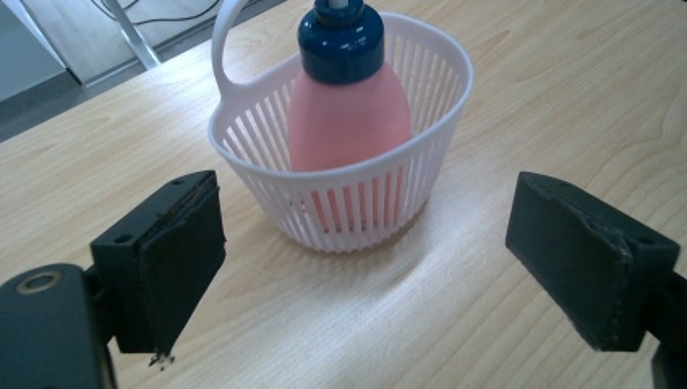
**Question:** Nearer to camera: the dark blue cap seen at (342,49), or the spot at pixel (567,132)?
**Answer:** The dark blue cap seen at (342,49).

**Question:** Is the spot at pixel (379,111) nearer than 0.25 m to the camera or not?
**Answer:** Yes.

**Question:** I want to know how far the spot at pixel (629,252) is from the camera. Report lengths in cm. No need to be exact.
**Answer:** 7 cm.

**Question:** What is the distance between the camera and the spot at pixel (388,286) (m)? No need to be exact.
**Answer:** 0.22 m.

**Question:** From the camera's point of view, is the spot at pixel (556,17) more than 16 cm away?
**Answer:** Yes.

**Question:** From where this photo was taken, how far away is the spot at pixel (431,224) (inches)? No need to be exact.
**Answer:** 9 in.

